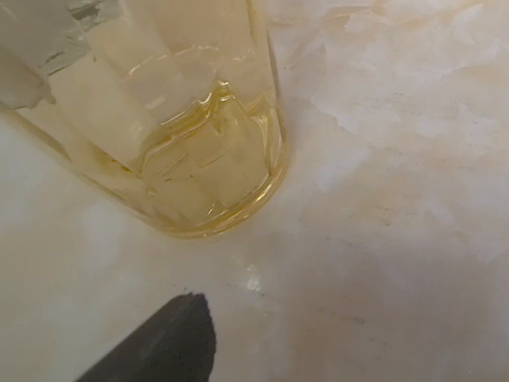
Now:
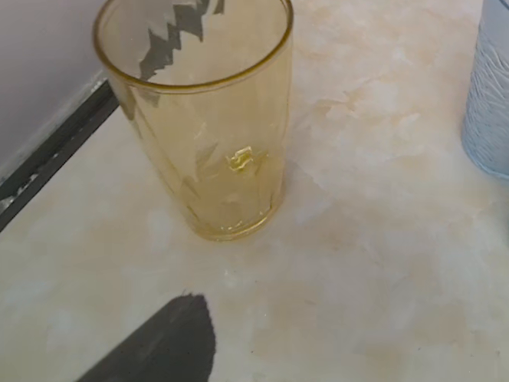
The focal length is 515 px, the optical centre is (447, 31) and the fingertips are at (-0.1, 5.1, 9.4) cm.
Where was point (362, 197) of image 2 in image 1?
[417, 135]
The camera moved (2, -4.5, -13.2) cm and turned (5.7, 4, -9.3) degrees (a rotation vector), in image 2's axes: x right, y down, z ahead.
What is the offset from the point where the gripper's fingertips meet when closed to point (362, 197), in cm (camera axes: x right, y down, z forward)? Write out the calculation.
In image 1: (417, 135)
Lens distortion: small, but non-square pixels can throw off triangulation
Depth by eye ≈ 34.2 cm
Right of the camera ≈ -5.6 cm
Down from the camera ≈ 10.3 cm
From the fingertips = (right, down, depth) - fingertips = (-5.6, 10.3, 34.2) - (-0.1, 5.1, 9.4) = (-5.5, 5.2, 24.8) cm
Would closing now pinch that exact spot? no
